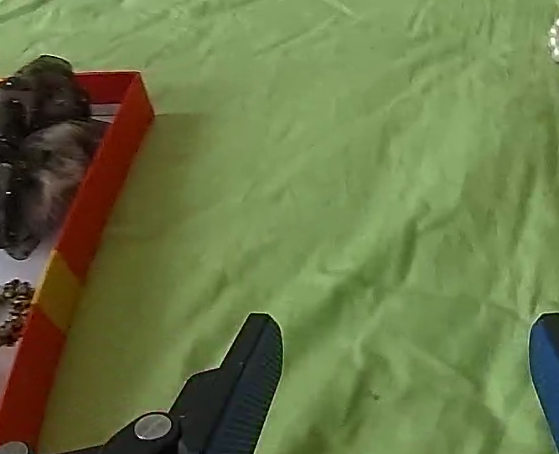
Prompt: camera to the spot at (433,332) distance pls
Tell me briefly.
Response: Around 18.3 cm.

Prompt: Estimate how far from the lens the spot at (416,402) is. Tell me briefly.
Response: 16.9 cm or so.

Prompt: Depth reading at the spot at (82,146)? Tell me briefly.
Response: Around 23.8 cm.

Prompt: Is distance camera to the spot at (134,126) smaller than 12 cm? (Y/N)
Response: N

Prompt: What is the distance between the spot at (309,326) and the spot at (456,76), measured point to point? Answer in a sentence.
Response: I get 15.1 cm.

